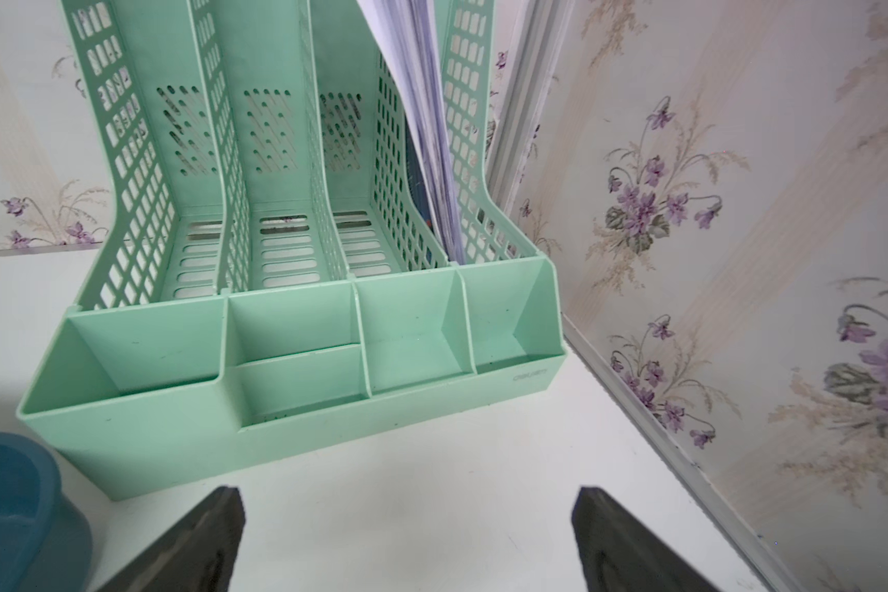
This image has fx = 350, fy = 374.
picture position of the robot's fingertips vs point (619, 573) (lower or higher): higher
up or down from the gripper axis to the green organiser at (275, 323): down
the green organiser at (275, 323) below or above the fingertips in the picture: above
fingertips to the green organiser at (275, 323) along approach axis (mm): 148
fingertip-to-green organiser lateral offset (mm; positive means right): -87
